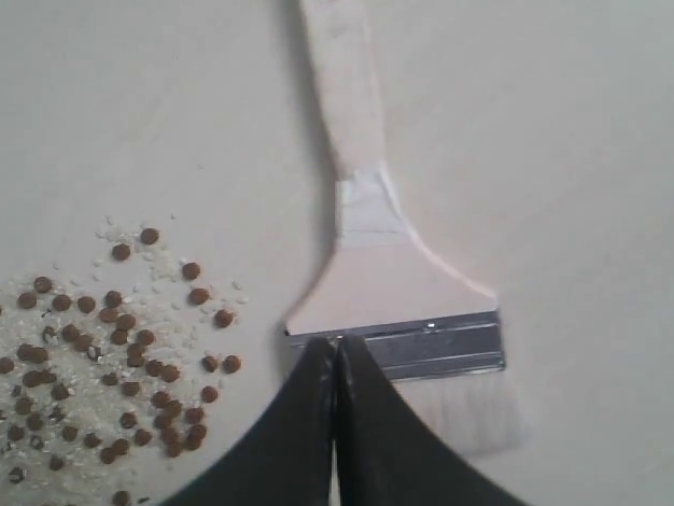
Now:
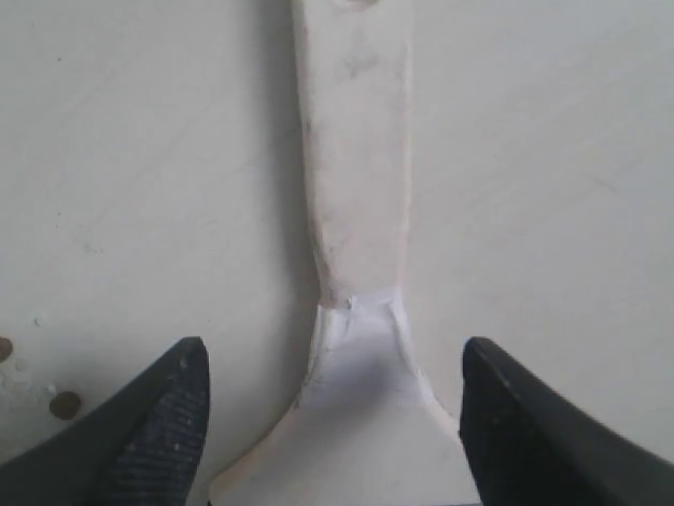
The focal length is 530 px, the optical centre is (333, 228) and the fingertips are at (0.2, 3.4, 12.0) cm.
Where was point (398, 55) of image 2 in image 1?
[359, 22]
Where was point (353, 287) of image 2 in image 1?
[355, 165]
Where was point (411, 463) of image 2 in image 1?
[410, 285]
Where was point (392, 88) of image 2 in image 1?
[358, 41]
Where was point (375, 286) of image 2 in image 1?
[368, 162]
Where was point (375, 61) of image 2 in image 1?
[346, 27]
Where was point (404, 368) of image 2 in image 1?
[394, 215]
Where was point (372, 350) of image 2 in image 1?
[372, 205]
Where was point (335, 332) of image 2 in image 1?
[347, 195]
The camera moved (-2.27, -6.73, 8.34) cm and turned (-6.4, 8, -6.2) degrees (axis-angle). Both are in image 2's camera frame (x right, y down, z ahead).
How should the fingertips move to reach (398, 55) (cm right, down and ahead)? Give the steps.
In image 1: (359, 22)
Lens distortion: small
Corrected for the turn = (359, 22) rotated by (6.4, -8, 6.2) degrees = (311, -49)
Disparity in y = -49 - 55 = -104 px
Pixels from centre = -49 - 228 = -277 px
Depth = (focal length · move down - pixels from centre · move ahead) / disparity = (530 · (-6.73) - (-277) · 8.34) / (-104) = (-3566.9 - (-2310.18)) / (-104) = -1256.72 / (-104) = 12.1 cm
Right of the camera = (x - centre x) · depth / focal length = (398 - 333) · 12.1 / 530 = 1.5 cm
Down from the camera = (y - centre y) · depth / focal length = (55 - 228) · 12.1 / 530 = -3.9 cm
Offset = (right, down, depth) - fingertips = (1.5, -3.9, 12.1) - (0.2, 3.4, 12.0) = (1.3, -7.3, 0.1) cm
Between the fingers? no
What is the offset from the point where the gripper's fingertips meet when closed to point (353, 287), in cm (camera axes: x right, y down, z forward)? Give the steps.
In image 1: (355, 165)
Lens distortion: small
Corrected for the turn = (355, 165) rotated by (6.4, -8, 6.2) degrees = (291, 102)
Disparity in y = 102 - 287 = -185 px
Pixels from centre = 102 - 228 = -126 px
Depth = (focal length · move down - pixels from centre · move ahead) / disparity = (530 · (-6.73) - (-126) · 8.34) / (-185) = (-3566.9 - (-1050.84)) / (-185) = -2516.06 / (-185) = 13.6 cm
Right of the camera = (x - centre x) · depth / focal length = (353 - 333) · 13.6 / 530 = 0.5 cm
Down from the camera = (y - centre y) · depth / focal length = (287 - 228) · 13.6 / 530 = 1.5 cm
Offset = (right, down, depth) - fingertips = (0.5, 1.5, 13.6) - (0.2, 3.4, 12.0) = (0.3, -1.9, 1.6) cm
Between the fingers? no
